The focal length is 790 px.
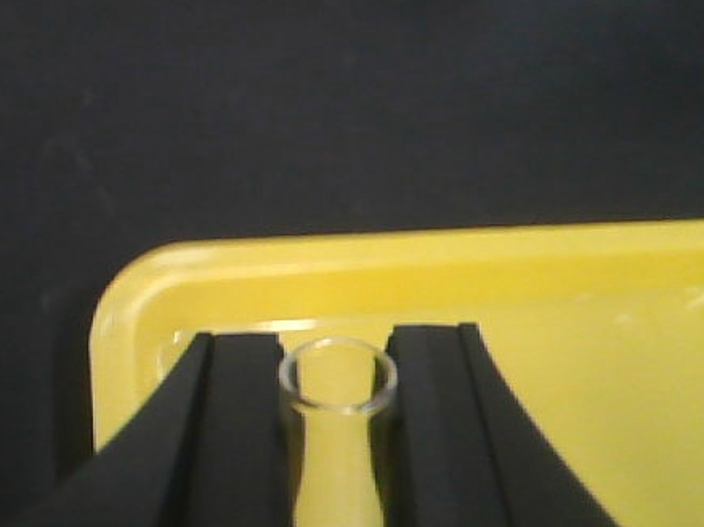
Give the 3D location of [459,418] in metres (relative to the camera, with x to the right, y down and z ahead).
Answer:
(0.013, 0.019, 0.101)

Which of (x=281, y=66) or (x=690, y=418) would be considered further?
(x=281, y=66)

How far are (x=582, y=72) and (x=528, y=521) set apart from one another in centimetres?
42.7

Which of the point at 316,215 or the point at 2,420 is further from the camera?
the point at 316,215

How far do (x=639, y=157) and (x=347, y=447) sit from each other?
385 mm

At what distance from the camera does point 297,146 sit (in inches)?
14.72

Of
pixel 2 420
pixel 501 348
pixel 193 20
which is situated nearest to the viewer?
pixel 2 420

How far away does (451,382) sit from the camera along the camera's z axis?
11.0 centimetres

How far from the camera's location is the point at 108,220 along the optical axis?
326 millimetres

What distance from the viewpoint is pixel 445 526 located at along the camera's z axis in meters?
0.08

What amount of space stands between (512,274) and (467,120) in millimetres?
108

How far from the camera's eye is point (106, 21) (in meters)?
0.38

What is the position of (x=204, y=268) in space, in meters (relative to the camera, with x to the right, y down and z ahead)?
(-0.055, 0.002, 0.293)

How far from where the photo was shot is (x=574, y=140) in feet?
1.43

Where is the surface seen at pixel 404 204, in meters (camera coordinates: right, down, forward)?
(0.025, -0.028, 0.376)

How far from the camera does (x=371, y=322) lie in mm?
336

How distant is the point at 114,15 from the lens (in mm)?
378

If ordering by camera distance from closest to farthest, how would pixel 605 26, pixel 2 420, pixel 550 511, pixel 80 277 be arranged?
pixel 550 511 → pixel 2 420 → pixel 80 277 → pixel 605 26

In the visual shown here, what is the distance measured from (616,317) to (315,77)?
0.615 ft

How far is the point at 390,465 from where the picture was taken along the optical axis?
0.10 m

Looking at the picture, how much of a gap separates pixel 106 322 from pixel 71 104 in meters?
0.12

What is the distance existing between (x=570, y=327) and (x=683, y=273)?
66mm

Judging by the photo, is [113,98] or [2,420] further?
[113,98]
